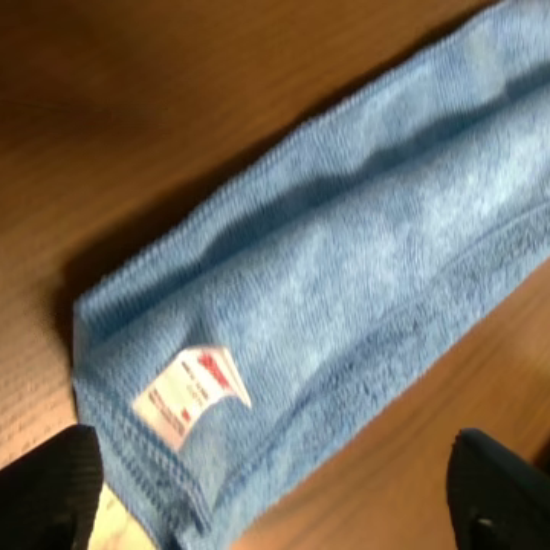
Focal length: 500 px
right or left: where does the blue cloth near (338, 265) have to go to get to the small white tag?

left

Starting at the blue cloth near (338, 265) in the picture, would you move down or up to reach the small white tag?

down

